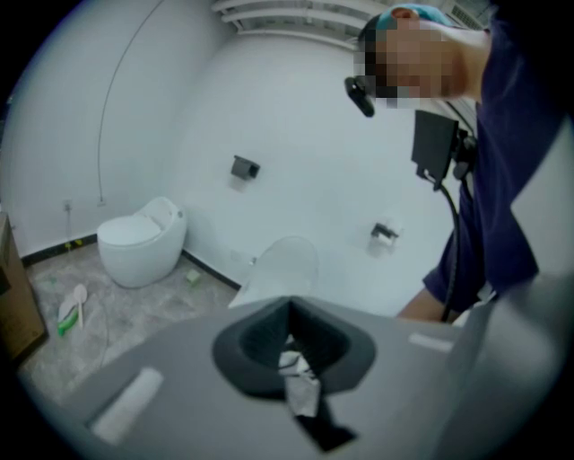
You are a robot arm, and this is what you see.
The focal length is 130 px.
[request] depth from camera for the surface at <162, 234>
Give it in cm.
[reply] About 71.7 centimeters
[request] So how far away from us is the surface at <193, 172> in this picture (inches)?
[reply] About 40.4 inches
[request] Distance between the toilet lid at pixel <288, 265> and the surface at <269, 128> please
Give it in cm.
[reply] About 97.3 centimeters
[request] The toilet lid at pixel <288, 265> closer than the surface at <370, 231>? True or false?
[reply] True
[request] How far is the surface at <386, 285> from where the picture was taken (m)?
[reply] About 0.979 meters
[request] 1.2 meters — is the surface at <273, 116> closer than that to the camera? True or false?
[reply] True
